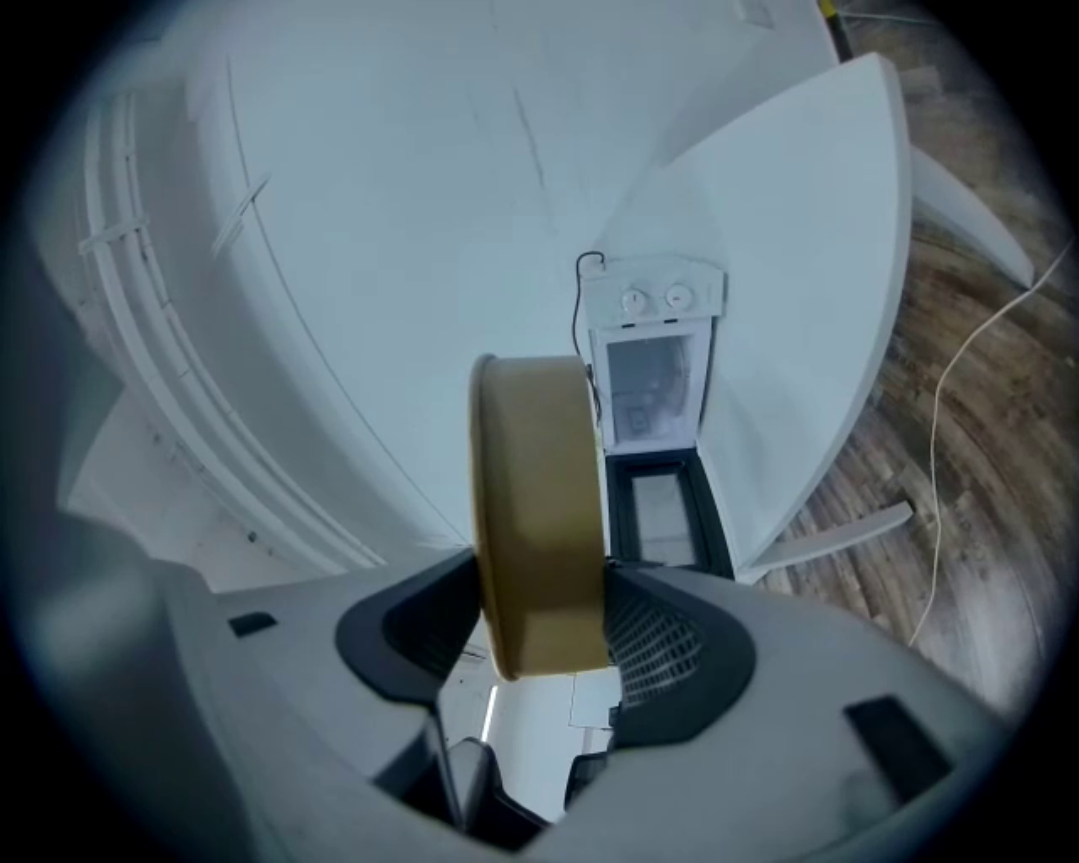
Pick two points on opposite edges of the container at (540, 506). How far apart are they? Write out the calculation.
True size: about 5.2 cm
Opposite edges: (473, 520), (601, 511)
Size in pixels = sqrt((601 - 473)^2 + (520 - 511)^2) = 128 px
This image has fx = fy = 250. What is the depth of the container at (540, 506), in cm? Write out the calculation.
Depth = focal length * true size / size in pixels = 250 * 5.2 / 128 = 10.2 cm
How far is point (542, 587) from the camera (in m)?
0.10
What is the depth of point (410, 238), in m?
0.70
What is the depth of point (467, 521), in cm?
193.7
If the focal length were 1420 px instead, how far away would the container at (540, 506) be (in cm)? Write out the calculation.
Depth = focal length * true size / size in pixels = 1420 * 5.2 / 128 = 57.7 cm
